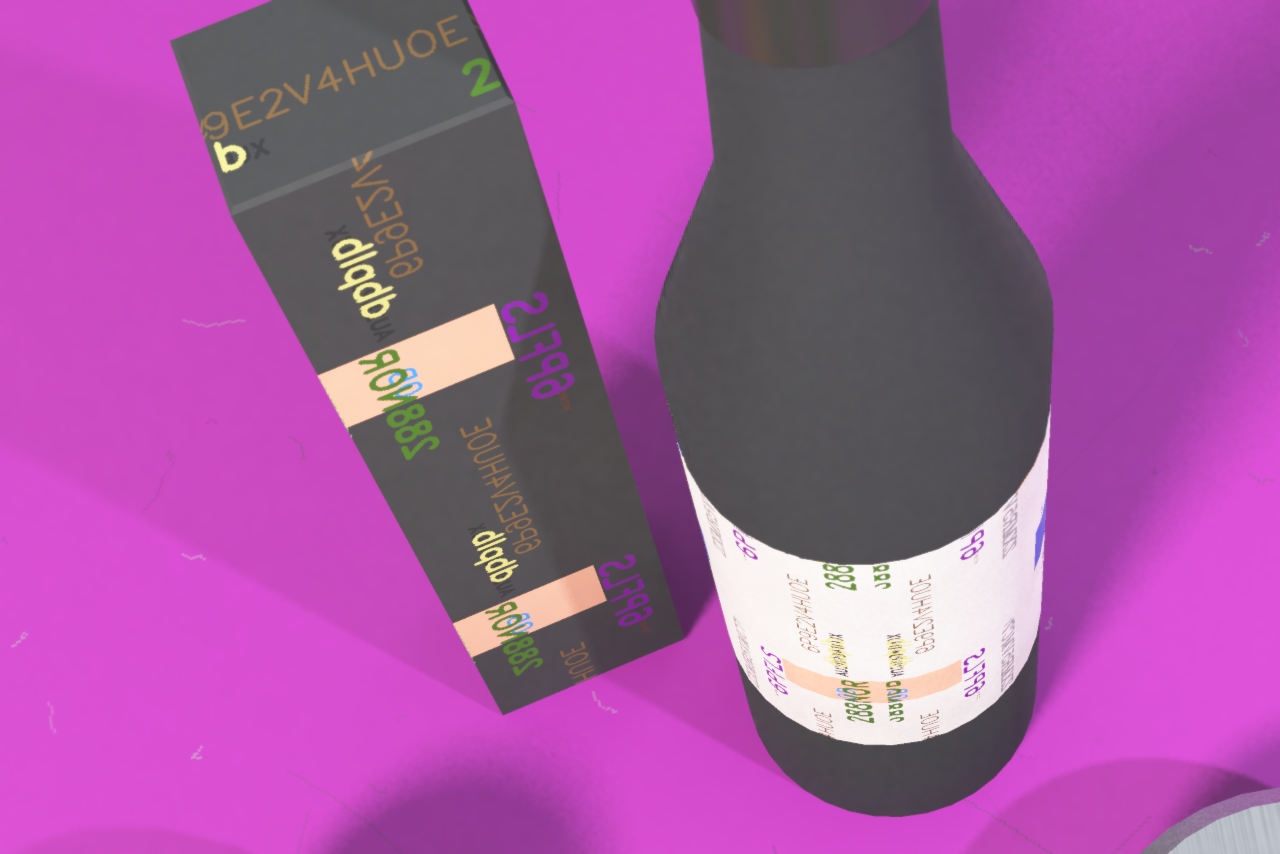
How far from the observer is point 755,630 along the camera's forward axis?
0.352m

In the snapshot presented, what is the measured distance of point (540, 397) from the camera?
34.0 centimetres

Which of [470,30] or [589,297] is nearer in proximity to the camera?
[470,30]

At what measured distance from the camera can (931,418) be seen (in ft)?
0.930

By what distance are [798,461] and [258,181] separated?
85 millimetres

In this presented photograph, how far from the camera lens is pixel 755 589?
33.4 cm

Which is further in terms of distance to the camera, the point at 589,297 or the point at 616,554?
the point at 589,297

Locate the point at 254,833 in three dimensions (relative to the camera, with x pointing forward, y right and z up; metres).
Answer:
(0.427, -0.081, -0.086)

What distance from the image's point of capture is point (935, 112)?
9.94 inches

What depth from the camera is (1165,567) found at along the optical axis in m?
0.427

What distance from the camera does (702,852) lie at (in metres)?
0.411

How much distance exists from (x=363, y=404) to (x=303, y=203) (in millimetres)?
51

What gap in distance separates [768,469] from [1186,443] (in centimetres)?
17.9

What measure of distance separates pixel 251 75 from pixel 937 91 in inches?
3.93

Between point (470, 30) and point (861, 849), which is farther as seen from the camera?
point (861, 849)

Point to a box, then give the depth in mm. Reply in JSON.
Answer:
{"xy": [438, 319], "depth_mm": 313}

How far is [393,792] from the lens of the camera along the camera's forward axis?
0.427m

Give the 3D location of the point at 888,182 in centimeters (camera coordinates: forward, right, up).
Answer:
(25.4, 3.1, 3.1)
